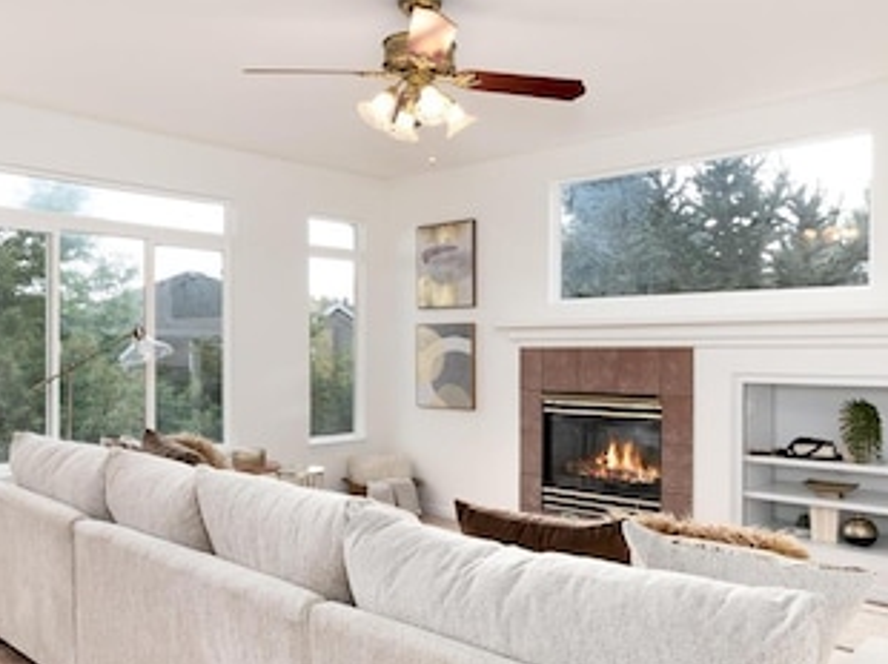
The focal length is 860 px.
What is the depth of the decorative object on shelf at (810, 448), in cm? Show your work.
Opposite edges: (779, 448), (841, 453)
Real span ~ 34.7 cm
Span in pixels = sqrt((841 - 779)**2 + (453 - 448)**2) = 62 px
Distance = focal length * real span / span in pixels = 860 * 34.7 / 62 = 481.3 cm
